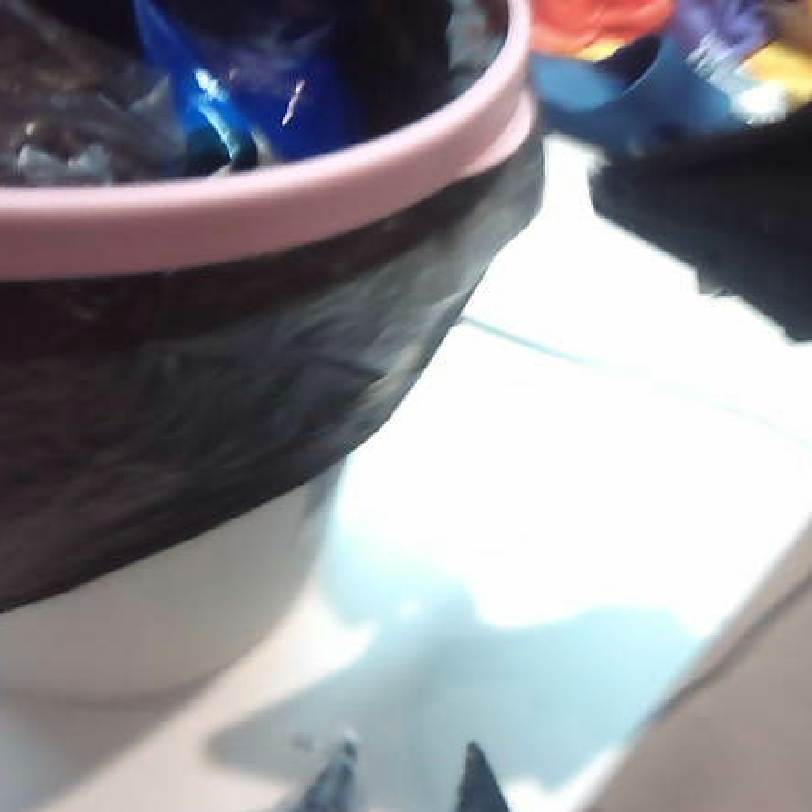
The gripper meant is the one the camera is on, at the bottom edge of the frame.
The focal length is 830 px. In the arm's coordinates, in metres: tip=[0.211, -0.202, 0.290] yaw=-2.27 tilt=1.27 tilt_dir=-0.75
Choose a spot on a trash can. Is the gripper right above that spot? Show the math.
Trash can: pixel (139, 370)
Where the gripper would land: below the picture
Gap right in the picture ≈ -0.057 m
Gap up in the picture ≈ 0.082 m
Picture right, in the arm's axes = (cos(yaw), sin(yaw)) = (cos(-2.27), sin(-2.27)) = (-0.644, -0.765)
Picture up, in the arm's axes = (-sin(yaw), cos(yaw)) = (0.765, -0.644)
Move = gap right × picture right + gap up × picture up = -0.057 × (-0.644, -0.765) + 0.082 × (0.765, -0.644) = (0.099, -0.009) m
Goal = tip + move = (0.211, -0.202) + (0.099, -0.009) = (0.310, -0.211) m
Length of the move = √(0.099² + (-0.009)²) = 0.099 m
Lined up (within 0.02 m)? 0.099 ≥ 0.02, so no
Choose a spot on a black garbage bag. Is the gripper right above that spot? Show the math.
Black garbage bag: pixel (83, 425)
Where the gripper would land: below the picture
Gap right in the picture ≈ -0.068 m
Gap up in the picture ≈ 0.078 m
Picture right, in the arm's axes = (cos(yaw), sin(yaw)) = (cos(-2.27), sin(-2.27)) = (-0.644, -0.765)
Picture up, in the arm's axes = (-sin(yaw), cos(yaw)) = (0.765, -0.644)
Move = gap right × picture right + gap up × picture up = -0.068 × (-0.644, -0.765) + 0.078 × (0.765, -0.644) = (0.103, 0.002) m
Goal = tip + move = (0.211, -0.202) + (0.103, 0.002) = (0.314, -0.200) m
Length of the move = √(0.103² + 0.002²) = 0.103 m
Lined up (within 0.02 m)? 0.103 ≥ 0.02, so no
